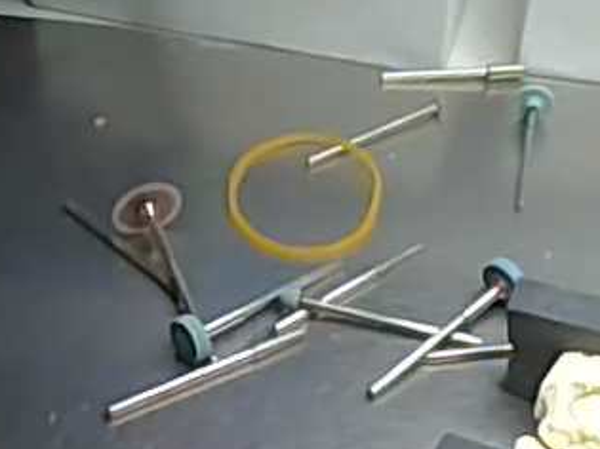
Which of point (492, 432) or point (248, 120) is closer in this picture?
point (492, 432)

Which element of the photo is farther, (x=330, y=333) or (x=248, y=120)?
(x=248, y=120)

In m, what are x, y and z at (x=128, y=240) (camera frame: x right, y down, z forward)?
(-0.040, 0.004, 0.260)

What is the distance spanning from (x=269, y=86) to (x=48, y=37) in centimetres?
7.1

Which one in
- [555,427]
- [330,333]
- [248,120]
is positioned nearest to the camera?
[555,427]

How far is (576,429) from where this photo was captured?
0.200 m

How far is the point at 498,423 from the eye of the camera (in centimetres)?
22.2

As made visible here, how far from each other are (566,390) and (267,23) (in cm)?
15.7

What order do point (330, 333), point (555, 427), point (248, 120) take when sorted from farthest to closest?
point (248, 120) → point (330, 333) → point (555, 427)

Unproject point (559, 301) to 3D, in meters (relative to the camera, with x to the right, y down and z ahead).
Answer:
(0.050, 0.015, 0.209)

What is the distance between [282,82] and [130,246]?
11.6cm

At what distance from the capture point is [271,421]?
0.726 ft

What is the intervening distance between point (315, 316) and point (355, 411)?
28mm

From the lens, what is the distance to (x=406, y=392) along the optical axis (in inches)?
8.93

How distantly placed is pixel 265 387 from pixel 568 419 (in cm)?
6.2

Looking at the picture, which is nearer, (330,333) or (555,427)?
(555,427)

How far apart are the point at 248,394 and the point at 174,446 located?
0.018 meters

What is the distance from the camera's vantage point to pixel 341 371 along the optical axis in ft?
0.751

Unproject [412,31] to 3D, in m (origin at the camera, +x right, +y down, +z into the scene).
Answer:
(0.032, -0.055, 0.308)

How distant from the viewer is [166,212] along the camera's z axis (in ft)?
0.844

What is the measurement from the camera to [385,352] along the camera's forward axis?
232 millimetres

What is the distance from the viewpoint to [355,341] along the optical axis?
0.235m

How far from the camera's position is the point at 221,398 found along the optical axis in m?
0.226
